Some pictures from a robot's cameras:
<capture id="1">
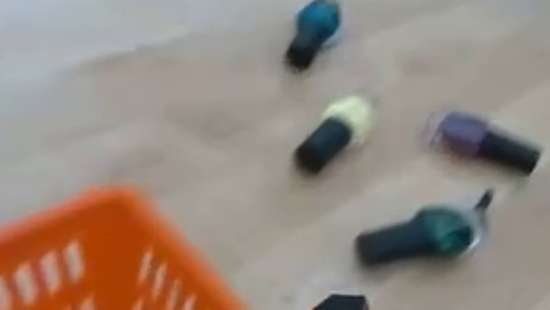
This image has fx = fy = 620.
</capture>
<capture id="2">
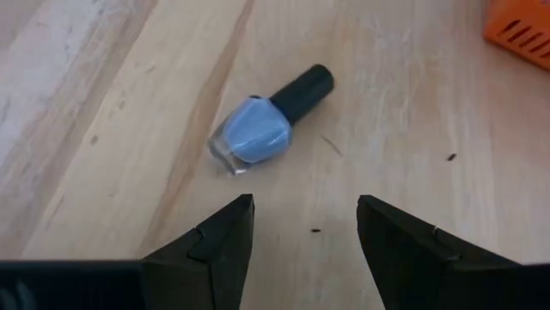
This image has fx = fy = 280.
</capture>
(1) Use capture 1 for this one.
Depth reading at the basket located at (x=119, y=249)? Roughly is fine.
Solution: 21 cm.
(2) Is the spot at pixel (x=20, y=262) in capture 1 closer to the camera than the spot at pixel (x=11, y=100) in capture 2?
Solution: No.
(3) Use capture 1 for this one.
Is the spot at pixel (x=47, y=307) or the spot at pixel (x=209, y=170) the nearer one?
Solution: The spot at pixel (x=47, y=307).
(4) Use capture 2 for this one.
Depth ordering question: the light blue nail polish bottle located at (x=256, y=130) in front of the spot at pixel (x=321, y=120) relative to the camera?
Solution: Yes.
